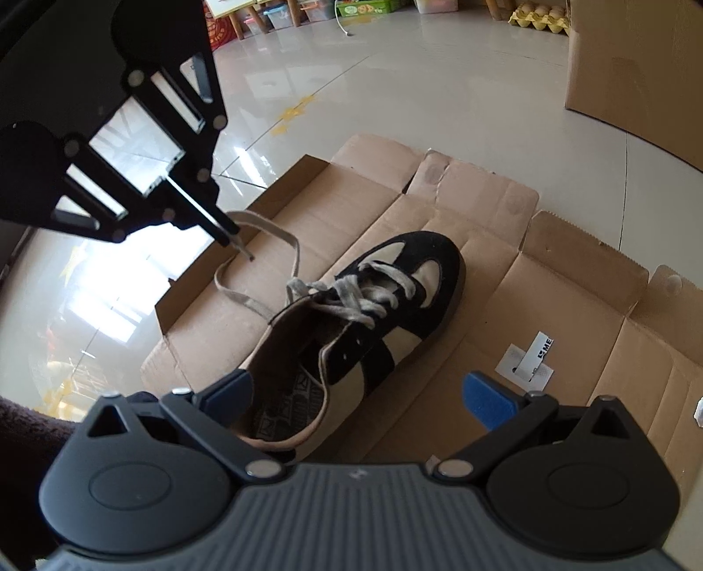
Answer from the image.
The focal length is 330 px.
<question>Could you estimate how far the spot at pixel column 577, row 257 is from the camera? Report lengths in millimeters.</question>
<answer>Roughly 245 mm.</answer>
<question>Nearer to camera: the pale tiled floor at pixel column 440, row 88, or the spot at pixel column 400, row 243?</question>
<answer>The spot at pixel column 400, row 243 sits closer.</answer>
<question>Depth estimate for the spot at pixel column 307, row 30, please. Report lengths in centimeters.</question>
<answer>The depth is 101.0 cm.</answer>
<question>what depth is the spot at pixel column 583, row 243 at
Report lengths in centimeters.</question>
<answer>About 23.1 cm.</answer>
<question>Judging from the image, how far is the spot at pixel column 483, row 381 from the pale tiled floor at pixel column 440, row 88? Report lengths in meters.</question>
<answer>They're about 0.569 m apart.</answer>
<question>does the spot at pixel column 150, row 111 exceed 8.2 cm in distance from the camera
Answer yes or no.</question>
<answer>yes</answer>
